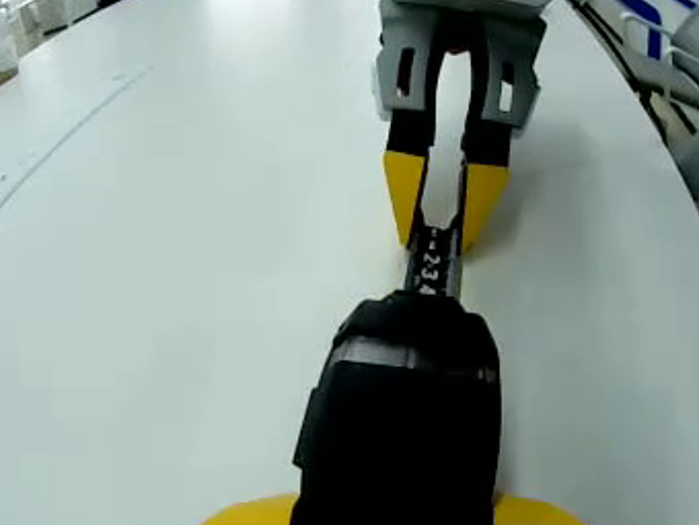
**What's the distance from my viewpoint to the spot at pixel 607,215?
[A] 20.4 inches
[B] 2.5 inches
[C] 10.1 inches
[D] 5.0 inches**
C

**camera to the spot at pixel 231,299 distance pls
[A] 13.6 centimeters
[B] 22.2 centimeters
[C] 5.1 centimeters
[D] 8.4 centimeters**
B

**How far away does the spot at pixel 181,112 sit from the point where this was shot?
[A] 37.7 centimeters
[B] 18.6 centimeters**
A

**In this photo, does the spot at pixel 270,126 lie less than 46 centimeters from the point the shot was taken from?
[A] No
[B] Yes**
B

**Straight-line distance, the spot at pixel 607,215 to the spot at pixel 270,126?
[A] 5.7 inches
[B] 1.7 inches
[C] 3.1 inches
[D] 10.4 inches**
D

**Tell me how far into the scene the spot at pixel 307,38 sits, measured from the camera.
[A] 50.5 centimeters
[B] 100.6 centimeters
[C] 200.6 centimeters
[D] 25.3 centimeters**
A

